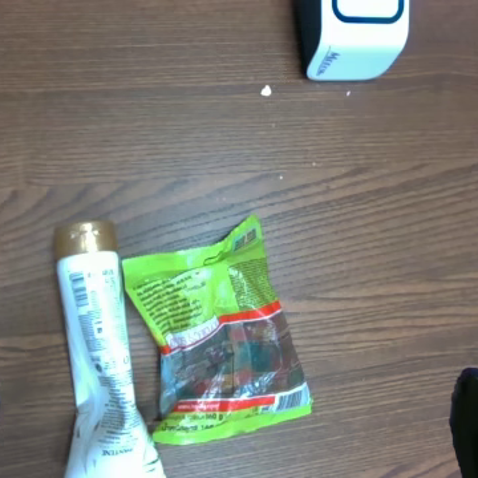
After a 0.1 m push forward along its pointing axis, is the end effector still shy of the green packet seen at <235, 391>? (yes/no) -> Yes
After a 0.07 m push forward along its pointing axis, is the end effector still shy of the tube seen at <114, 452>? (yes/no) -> Yes
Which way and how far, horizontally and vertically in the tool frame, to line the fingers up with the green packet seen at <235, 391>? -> 0.5 in to the right / 7.3 in down
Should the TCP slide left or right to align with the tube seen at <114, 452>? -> Left
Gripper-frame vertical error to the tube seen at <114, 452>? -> 7.7 in down
